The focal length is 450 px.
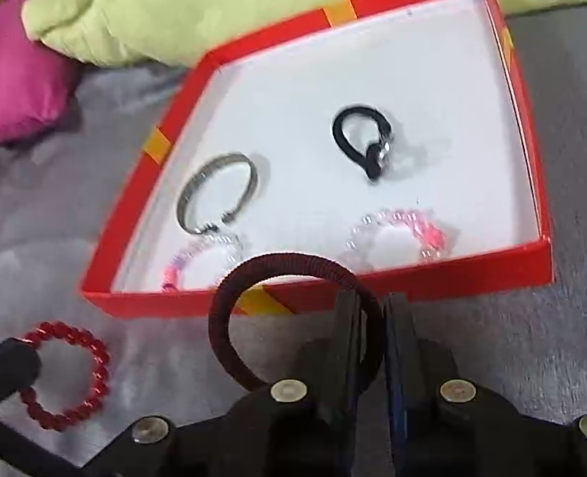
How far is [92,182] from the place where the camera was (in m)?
0.42

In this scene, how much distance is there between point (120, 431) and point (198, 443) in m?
0.17

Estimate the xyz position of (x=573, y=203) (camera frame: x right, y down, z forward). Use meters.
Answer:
(0.125, -0.013, 0.174)

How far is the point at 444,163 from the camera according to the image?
0.703 feet

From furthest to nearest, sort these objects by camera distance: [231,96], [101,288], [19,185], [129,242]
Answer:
[19,185] → [231,96] → [129,242] → [101,288]

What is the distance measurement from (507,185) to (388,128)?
0.260ft

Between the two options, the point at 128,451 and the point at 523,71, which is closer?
the point at 128,451

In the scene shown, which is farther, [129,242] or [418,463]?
[129,242]

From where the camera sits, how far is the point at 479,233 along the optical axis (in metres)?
0.18

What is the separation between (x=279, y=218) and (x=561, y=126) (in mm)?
164

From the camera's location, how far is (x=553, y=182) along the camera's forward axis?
0.610 feet

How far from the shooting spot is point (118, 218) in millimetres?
302

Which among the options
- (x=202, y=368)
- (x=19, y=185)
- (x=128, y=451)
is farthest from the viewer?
(x=19, y=185)

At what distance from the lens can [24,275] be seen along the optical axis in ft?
1.18

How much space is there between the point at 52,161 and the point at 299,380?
1.881 feet

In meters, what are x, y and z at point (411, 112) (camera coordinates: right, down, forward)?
(0.069, -0.074, 0.250)

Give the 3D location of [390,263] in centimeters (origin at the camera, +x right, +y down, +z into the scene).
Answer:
(4.3, 1.1, 19.6)

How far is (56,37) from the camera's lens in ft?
1.58

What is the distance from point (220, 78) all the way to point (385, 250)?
0.28 meters

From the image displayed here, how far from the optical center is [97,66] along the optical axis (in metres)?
0.54

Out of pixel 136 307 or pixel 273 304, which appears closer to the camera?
pixel 273 304

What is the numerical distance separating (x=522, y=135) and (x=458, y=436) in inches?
6.93

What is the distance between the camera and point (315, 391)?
8.0cm
